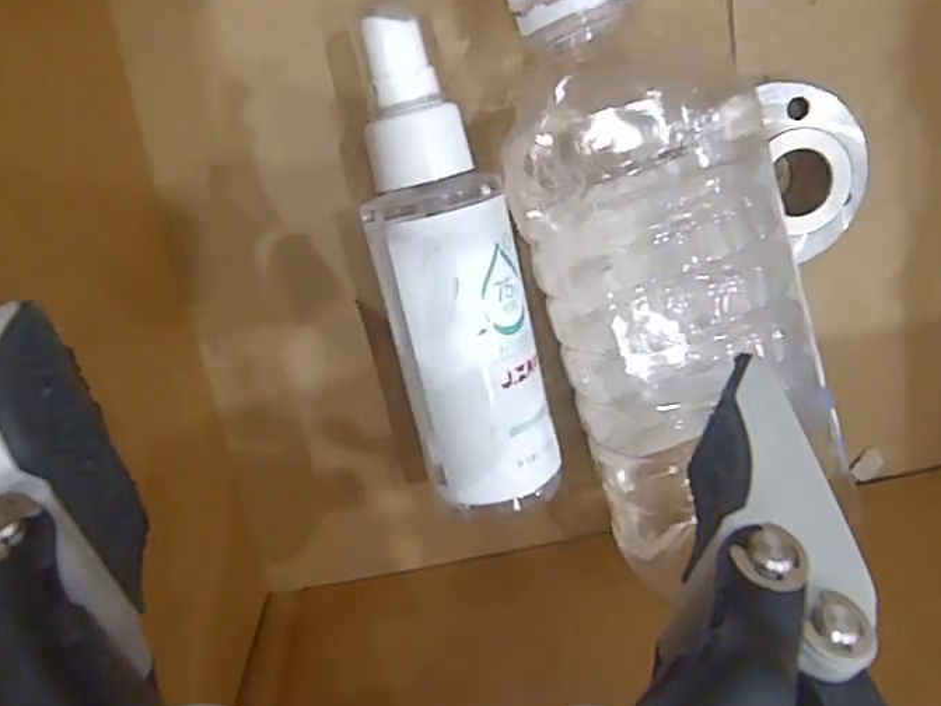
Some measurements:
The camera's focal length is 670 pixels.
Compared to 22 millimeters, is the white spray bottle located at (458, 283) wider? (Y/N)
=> Y.
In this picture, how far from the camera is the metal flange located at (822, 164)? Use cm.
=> 18.7
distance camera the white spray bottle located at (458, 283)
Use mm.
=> 169
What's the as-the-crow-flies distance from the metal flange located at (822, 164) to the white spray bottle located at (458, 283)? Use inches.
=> 4.5
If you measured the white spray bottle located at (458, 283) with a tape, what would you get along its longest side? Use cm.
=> 13.5
